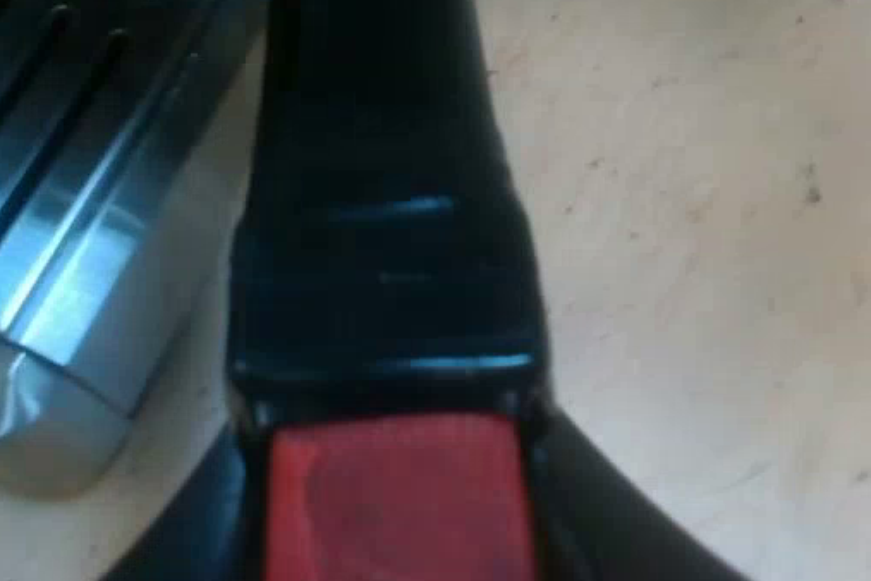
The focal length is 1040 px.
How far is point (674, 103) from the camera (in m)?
0.320
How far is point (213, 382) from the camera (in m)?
0.282
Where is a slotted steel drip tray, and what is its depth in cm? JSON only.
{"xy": [6, 191], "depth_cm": 24.0}
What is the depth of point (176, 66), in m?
0.255
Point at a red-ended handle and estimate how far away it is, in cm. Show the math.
Location: (399, 514)
Edges: (268, 513), (529, 513)
Size in the image = 529 − 268 = 261 px
Physical size ≈ 2.1 cm
Depth = focal length × physical size ÷ size in the image = 1040 × 2.1 ÷ 261 = 8.4 cm
